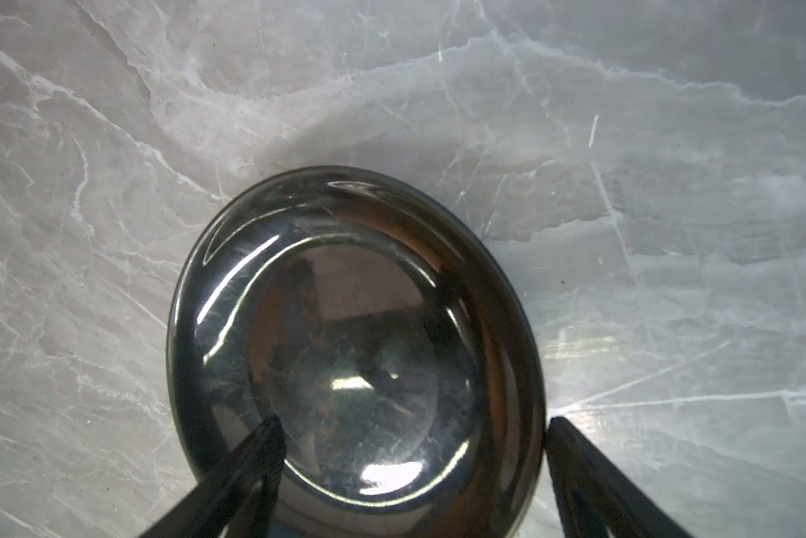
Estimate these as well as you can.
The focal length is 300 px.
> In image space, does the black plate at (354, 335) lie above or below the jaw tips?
The black plate at (354, 335) appears above the jaw tips in the frame.
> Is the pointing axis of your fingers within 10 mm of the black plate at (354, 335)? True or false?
false
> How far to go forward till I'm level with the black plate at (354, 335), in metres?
Still 0.044 m.
